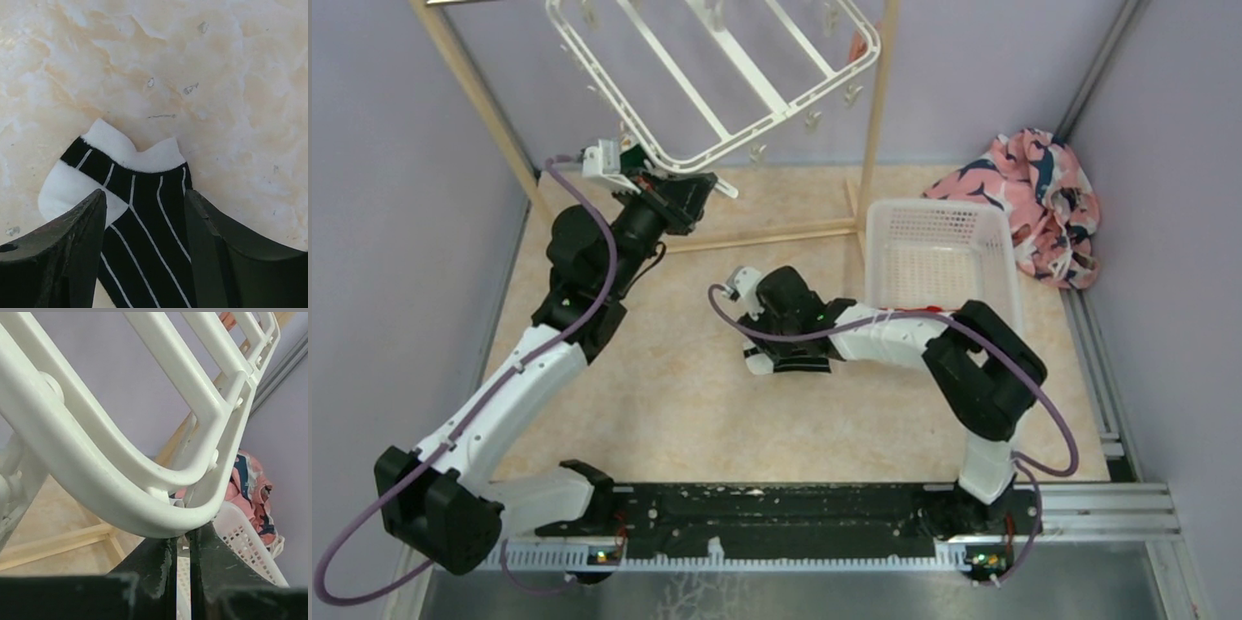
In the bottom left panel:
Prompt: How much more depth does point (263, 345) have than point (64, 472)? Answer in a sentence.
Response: Relative to point (64, 472), point (263, 345) is further back by 16.8 cm.

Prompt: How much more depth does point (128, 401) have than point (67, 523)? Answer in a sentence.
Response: Relative to point (67, 523), point (128, 401) is further back by 12.9 cm.

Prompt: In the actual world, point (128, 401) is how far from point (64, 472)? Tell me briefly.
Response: Straight-line distance, point (128, 401) to point (64, 472): 65.7 cm.

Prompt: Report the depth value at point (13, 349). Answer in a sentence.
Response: Point (13, 349) appears at a camera distance of 8.6 cm.

